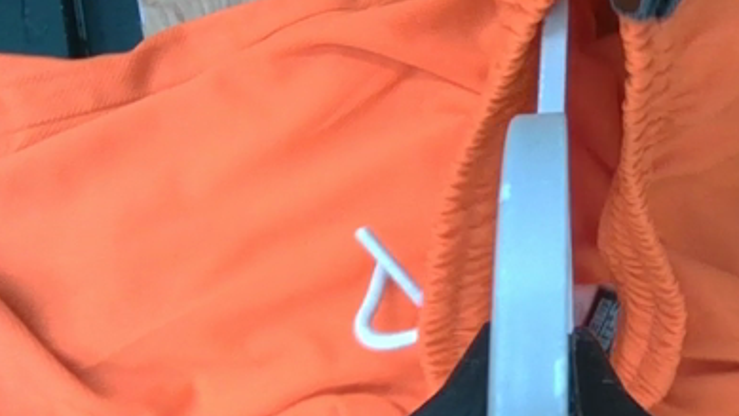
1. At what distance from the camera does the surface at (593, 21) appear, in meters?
Roughly 0.218 m from the viewpoint.
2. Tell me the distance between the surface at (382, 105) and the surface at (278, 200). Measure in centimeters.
6.0 cm
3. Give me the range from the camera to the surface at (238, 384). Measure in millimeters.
The depth is 358 mm.
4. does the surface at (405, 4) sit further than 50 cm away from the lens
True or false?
False
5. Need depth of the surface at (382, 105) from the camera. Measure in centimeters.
The camera is 36.3 cm from the surface at (382, 105).
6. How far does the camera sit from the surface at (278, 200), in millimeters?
Estimated at 364 mm.
